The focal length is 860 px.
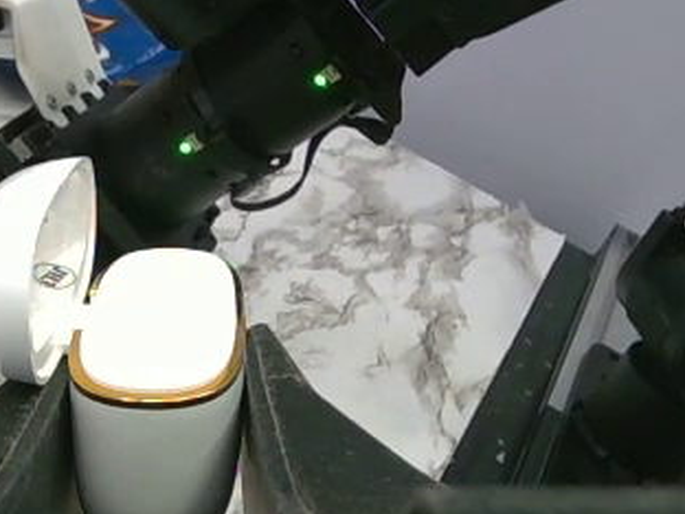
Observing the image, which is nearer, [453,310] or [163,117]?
[163,117]

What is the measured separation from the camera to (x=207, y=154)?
0.311m

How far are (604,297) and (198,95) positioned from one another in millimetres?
473

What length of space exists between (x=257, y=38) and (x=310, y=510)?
9.25 inches

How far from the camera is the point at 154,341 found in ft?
0.358

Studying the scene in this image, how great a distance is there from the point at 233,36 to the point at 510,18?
91mm

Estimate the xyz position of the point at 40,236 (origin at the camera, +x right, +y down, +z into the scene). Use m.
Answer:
(-0.039, -0.003, 0.106)

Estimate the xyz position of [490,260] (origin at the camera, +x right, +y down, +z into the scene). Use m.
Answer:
(0.109, 0.002, 0.675)

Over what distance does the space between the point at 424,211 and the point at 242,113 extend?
1.344 ft

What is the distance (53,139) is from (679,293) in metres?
0.313

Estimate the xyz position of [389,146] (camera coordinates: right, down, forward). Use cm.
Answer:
(3.9, -9.8, 77.4)

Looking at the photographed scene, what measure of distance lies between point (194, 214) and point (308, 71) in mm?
89

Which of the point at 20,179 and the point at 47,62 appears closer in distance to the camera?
the point at 20,179

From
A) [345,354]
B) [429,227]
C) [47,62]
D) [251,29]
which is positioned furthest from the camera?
[429,227]

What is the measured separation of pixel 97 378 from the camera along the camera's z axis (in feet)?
0.331

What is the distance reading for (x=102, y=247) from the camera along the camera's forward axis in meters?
0.339

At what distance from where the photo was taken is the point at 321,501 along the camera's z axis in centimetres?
7.6

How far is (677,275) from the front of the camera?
18.07 inches

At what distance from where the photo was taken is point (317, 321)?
52.5cm

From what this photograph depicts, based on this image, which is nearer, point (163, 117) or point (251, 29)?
point (251, 29)

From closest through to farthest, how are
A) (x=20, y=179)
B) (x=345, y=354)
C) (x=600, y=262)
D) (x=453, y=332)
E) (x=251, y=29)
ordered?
(x=20, y=179)
(x=251, y=29)
(x=345, y=354)
(x=453, y=332)
(x=600, y=262)

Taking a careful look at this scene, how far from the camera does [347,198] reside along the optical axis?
664mm

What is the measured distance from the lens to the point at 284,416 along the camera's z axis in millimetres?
101
